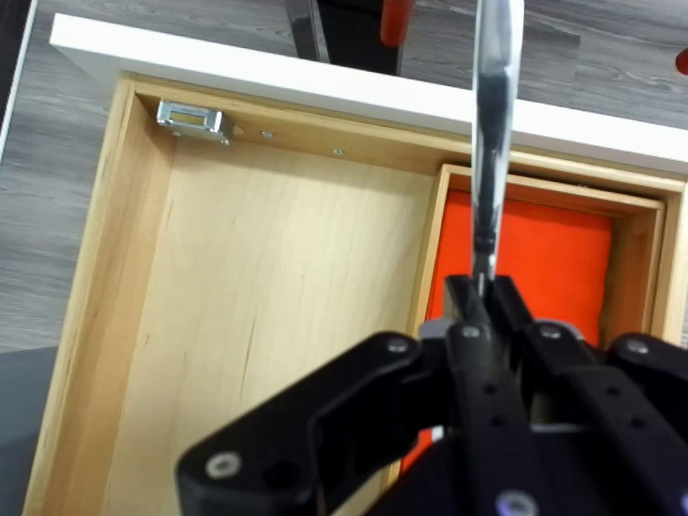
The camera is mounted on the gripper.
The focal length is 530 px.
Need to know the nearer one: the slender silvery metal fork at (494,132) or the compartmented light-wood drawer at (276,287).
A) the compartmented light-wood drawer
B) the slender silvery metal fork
B) the slender silvery metal fork
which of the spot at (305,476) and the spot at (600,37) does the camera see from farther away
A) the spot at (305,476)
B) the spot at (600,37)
B) the spot at (600,37)
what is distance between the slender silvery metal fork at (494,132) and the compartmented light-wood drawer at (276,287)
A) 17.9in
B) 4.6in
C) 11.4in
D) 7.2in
C) 11.4in
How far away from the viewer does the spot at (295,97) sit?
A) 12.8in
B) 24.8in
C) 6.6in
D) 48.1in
A) 12.8in
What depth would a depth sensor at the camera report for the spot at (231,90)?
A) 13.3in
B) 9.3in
A) 13.3in
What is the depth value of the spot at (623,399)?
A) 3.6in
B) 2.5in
A) 3.6in
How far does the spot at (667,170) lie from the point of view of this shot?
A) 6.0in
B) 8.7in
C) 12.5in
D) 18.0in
C) 12.5in
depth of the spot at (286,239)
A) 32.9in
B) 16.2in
B) 16.2in
